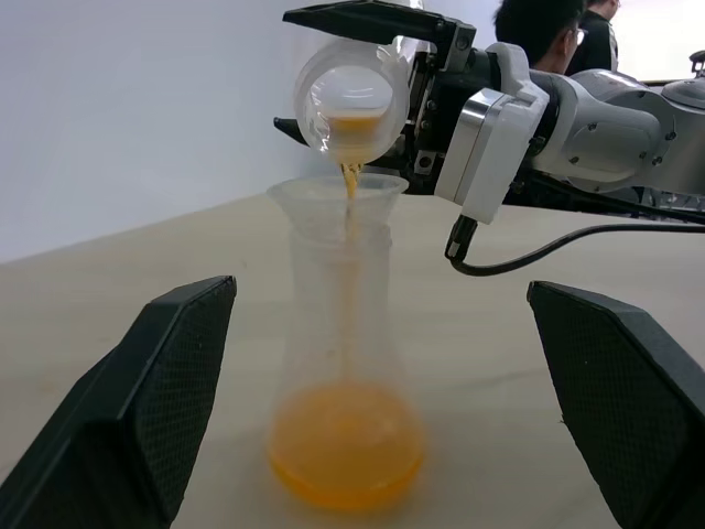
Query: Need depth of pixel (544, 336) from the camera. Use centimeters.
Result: 9.5 cm from the camera.
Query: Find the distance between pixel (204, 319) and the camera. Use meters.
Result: 0.081 m from the camera.
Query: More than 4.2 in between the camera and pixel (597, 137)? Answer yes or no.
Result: Yes
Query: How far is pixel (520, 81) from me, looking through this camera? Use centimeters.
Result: Roughly 18.8 cm.
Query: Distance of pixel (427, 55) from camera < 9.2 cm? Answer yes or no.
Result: No
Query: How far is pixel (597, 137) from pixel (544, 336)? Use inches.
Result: About 6.6 in.
